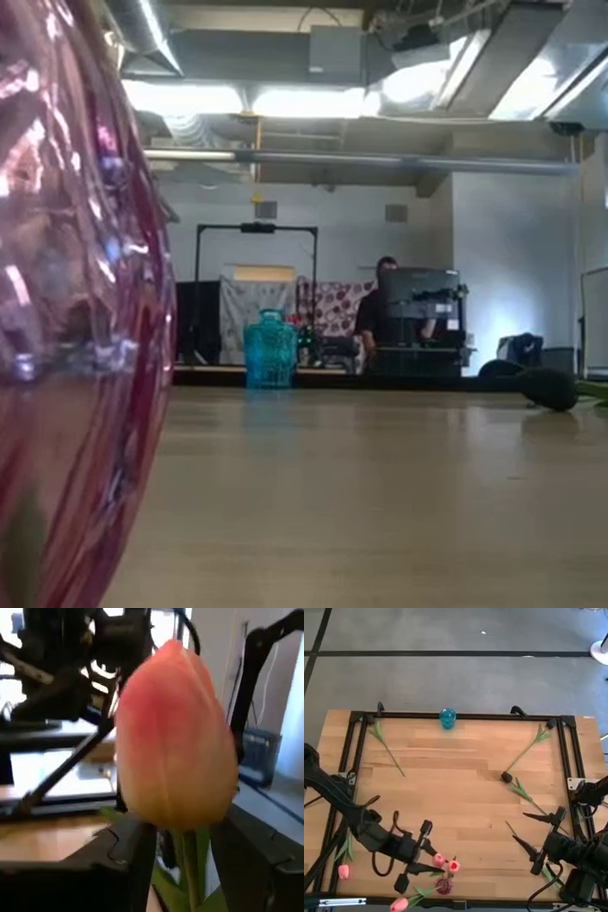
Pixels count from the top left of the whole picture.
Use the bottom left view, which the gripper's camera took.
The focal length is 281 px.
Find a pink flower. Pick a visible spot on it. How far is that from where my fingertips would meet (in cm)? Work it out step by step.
Where the fingertips would meet: at (184, 808), depth ≈ 11.0 cm
Pink flower: at (176, 738), depth ≈ 7.5 cm
Ahead = object depth - fingertip depth = 7.5 - 11.0 = -3.5 cm
Right of the fingertips ≈ -0.5 cm
Down from the fingertips ≈ -2.5 cm
Straight-line distance = √(ahead² + right² + down²) = √((-3.5)² + (-0.5)² + (-2.5)²) = 4.3 cm
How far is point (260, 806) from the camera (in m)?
2.921
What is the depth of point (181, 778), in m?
0.077
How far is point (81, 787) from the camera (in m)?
0.726
